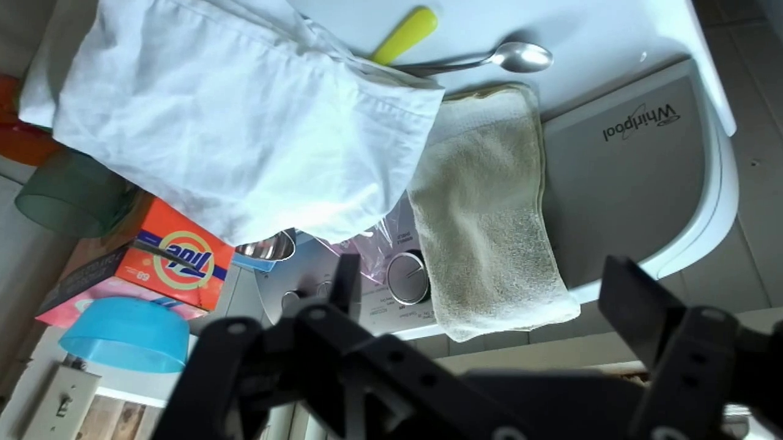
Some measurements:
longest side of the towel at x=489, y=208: 269 mm
